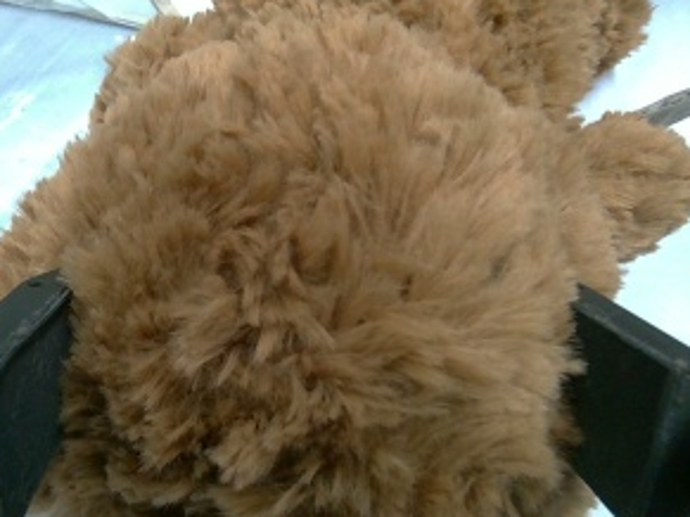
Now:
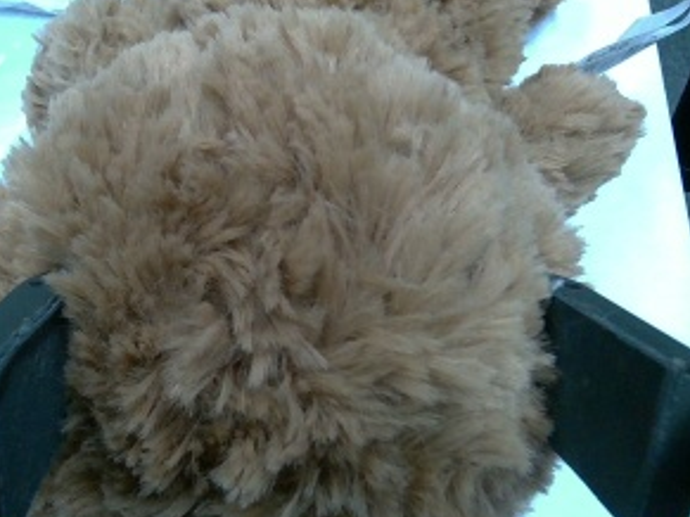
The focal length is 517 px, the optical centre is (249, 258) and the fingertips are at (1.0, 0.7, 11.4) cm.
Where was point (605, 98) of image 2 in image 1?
[674, 144]
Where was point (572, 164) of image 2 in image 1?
[641, 204]
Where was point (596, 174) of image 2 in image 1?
[663, 218]
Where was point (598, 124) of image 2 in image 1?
[667, 167]
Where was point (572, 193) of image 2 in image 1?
[637, 234]
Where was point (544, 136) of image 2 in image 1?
[615, 172]
